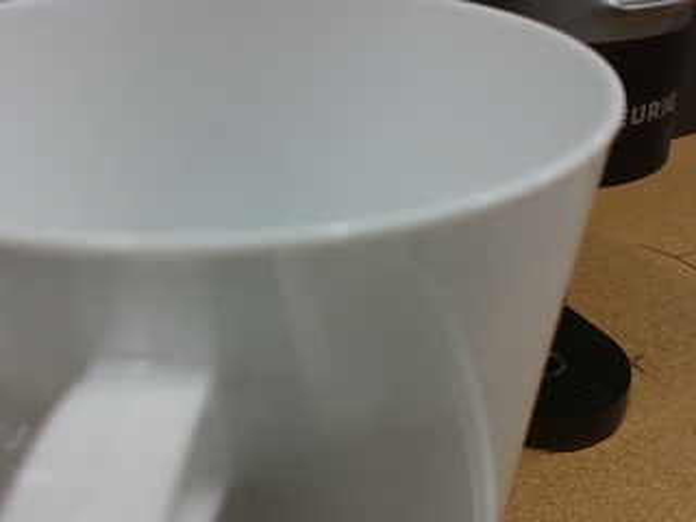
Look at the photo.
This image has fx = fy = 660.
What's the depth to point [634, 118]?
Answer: ~342mm
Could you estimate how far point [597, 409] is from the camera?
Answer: ~446mm
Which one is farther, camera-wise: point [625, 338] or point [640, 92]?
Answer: point [625, 338]
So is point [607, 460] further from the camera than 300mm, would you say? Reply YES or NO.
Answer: YES
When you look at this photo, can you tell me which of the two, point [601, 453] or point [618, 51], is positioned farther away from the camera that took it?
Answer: point [601, 453]
